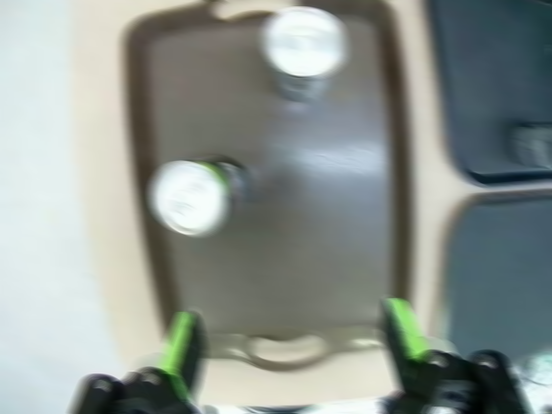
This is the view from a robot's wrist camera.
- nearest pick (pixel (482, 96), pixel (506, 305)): pixel (482, 96)
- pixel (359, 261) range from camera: 35.7 cm
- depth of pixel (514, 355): 38.4 cm
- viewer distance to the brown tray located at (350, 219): 34.9 cm
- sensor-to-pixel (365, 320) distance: 37.2 cm
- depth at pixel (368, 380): 39.8 cm
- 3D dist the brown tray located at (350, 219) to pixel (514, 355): 36.4 cm
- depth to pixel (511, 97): 31.6 cm
